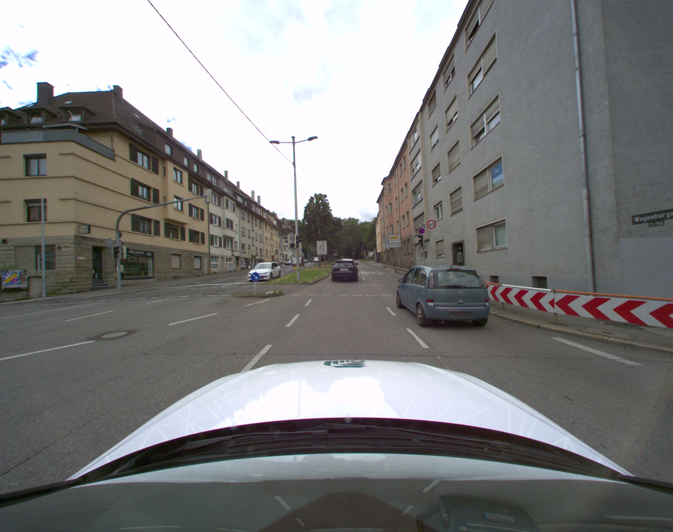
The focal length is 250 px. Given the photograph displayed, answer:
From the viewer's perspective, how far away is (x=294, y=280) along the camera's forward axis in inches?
664

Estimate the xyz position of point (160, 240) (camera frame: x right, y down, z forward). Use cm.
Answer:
(-1771, -229, 2472)

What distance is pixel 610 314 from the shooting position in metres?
5.64

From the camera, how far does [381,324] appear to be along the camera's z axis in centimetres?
674

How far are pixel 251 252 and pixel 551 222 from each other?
41.3 meters

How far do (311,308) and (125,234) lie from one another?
68.1ft

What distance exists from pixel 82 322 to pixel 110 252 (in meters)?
16.0

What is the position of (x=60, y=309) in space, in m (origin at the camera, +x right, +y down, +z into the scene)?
(-11.11, 1.76, 9.99)

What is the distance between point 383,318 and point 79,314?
10.1 metres

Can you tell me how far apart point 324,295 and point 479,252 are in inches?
325

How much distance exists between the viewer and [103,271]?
62.2ft

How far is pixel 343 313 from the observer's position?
8076 mm

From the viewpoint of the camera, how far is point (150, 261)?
77.3 feet

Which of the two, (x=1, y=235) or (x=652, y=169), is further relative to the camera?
(x=1, y=235)

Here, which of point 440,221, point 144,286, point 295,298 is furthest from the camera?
point 144,286

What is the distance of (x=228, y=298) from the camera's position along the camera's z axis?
11254 millimetres

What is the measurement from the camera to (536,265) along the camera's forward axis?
9131 mm

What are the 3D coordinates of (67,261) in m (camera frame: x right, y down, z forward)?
(-18.17, -0.21, 16.71)

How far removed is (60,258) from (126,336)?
17.9 meters

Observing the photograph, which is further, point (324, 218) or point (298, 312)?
point (324, 218)

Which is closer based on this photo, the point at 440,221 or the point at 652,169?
the point at 652,169

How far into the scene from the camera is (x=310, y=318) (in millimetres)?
7339

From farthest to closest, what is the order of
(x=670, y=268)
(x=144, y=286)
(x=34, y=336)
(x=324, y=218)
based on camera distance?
(x=324, y=218)
(x=144, y=286)
(x=670, y=268)
(x=34, y=336)
